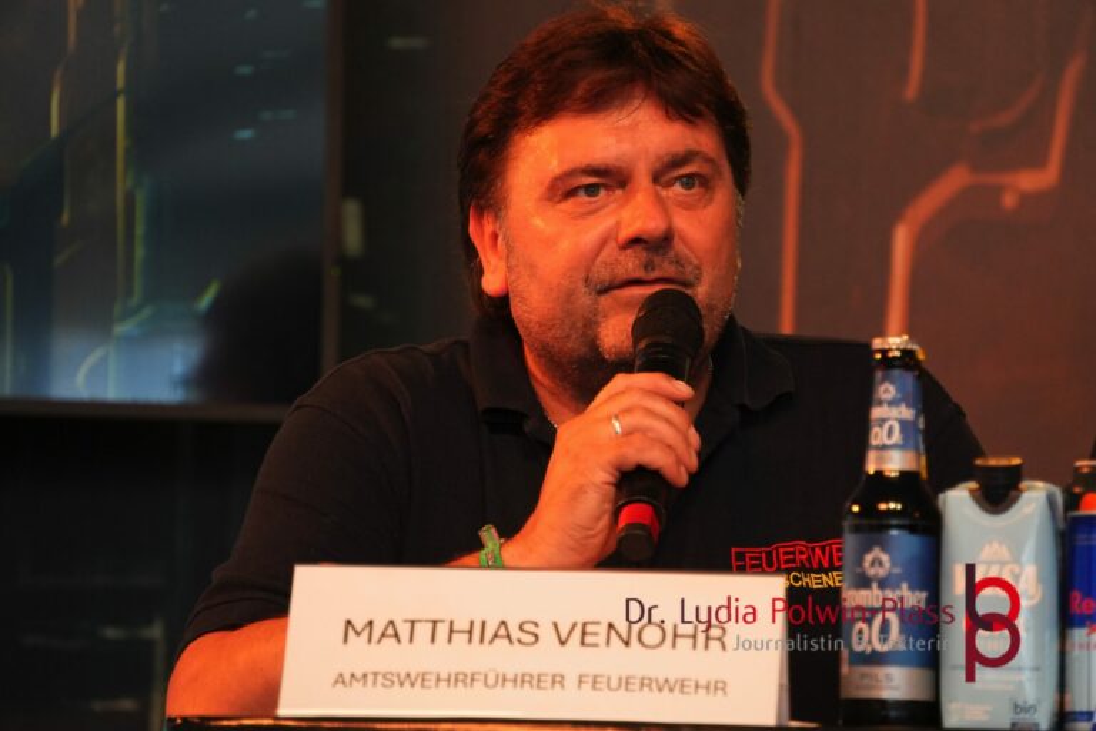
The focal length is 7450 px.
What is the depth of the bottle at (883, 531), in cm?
454.5
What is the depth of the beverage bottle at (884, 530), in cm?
454.5
